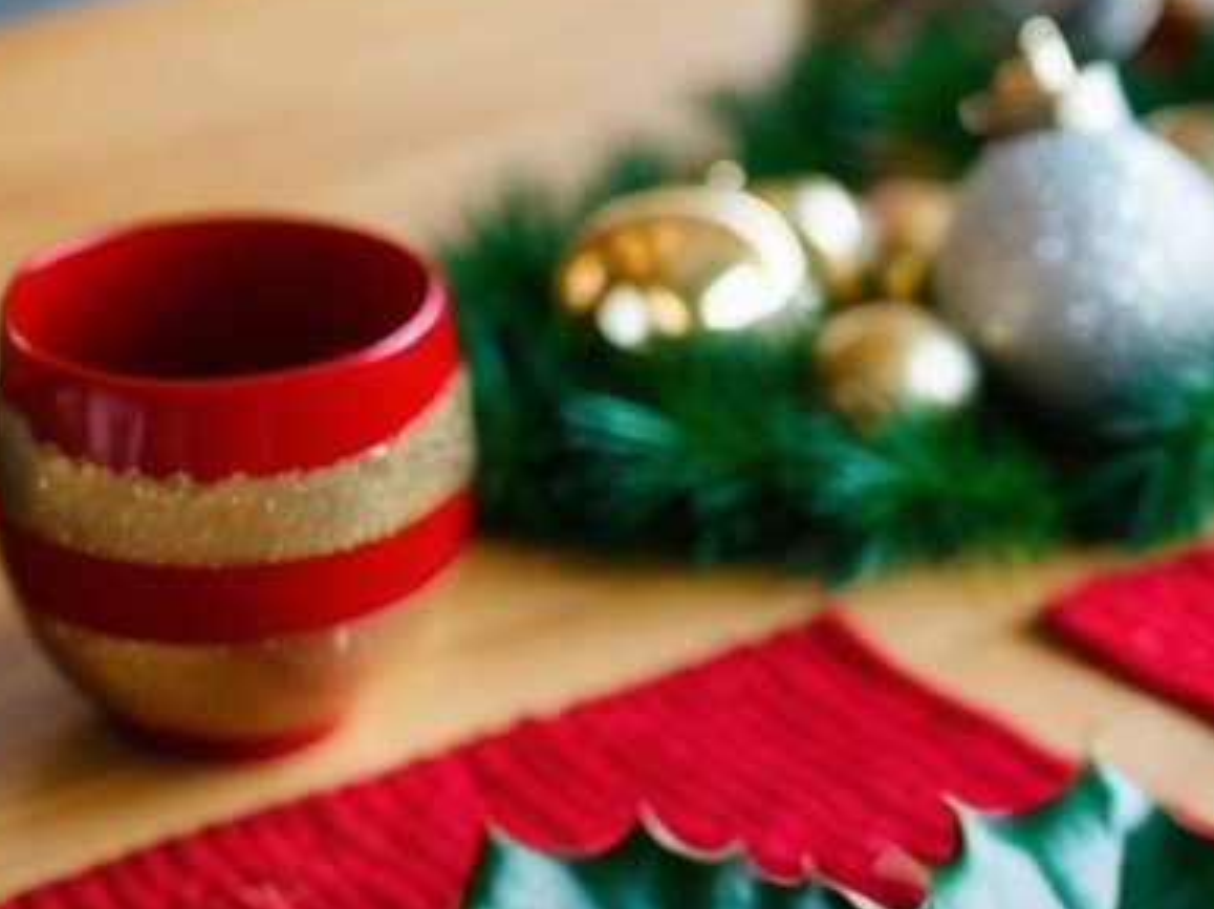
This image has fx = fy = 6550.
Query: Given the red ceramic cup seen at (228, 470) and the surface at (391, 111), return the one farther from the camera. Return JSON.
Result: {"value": "surface at (391, 111)"}
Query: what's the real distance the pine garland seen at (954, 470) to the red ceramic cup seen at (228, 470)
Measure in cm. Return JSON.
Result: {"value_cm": 18.1}
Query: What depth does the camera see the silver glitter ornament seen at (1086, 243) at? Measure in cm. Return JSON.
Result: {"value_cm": 139.5}
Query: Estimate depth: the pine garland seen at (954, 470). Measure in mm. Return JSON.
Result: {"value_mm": 1386}
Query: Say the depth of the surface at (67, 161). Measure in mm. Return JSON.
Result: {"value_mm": 1524}
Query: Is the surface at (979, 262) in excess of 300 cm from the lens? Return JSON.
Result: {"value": false}
